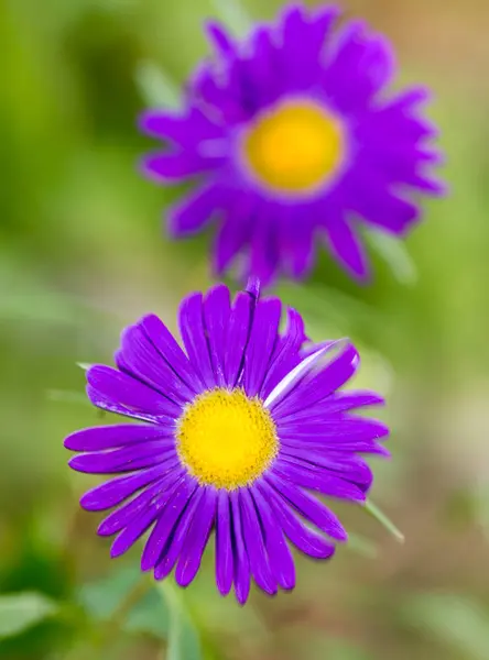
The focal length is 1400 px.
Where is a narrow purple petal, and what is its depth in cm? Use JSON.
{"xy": [239, 552], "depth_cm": 17.3}
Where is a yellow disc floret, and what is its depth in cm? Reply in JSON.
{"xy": [226, 439], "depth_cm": 17.2}
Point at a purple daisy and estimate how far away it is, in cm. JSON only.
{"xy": [228, 442], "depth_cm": 17.2}
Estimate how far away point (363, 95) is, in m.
0.236
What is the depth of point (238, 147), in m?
0.244
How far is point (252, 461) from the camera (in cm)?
17.3
